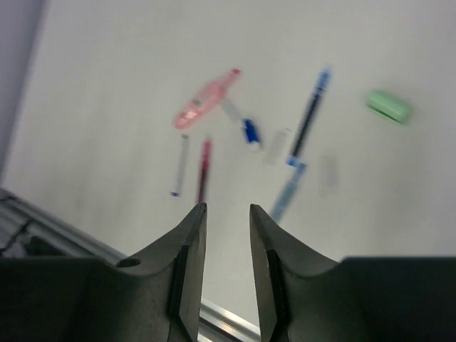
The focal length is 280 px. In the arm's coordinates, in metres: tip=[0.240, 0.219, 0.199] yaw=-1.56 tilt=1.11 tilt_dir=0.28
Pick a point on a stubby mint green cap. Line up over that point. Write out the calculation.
Stubby mint green cap: pixel (388, 105)
Where the gripper would land: (309, 216)
Error right in the picture ≈ 0.087 m
Error up in the picture ≈ 0.106 m
Picture right, in the arm's axes = (cos(yaw), sin(yaw)) = (cos(-1.56), sin(-1.56)) = (0.011, -1.000)
Picture up, in the arm's axes = (-sin(yaw), cos(yaw)) = (1.000, 0.011)
Move = error right × picture right + error up × picture up = 0.087 × (0.011, -1.000) + 0.106 × (1.000, 0.011) = (0.107, -0.086) m
New position = tip + move = (0.240, 0.219) + (0.107, -0.086) = (0.347, 0.133) m
Distance to move = √(0.107² + (-0.086)²) = 0.137 m
Already lined up (within 0.02 m)? 0.137 ≥ 0.02, so no
